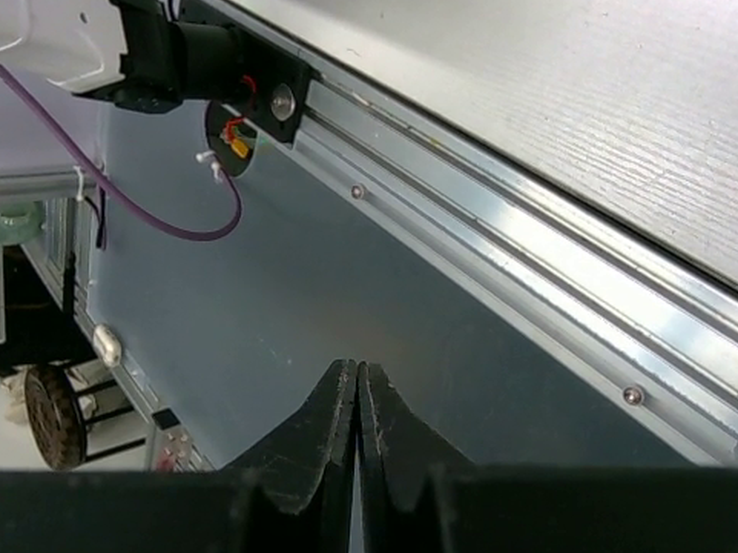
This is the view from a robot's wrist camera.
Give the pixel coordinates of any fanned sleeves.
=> Not found
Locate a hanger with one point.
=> Hanger not visible
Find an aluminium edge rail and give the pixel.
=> (x=560, y=307)
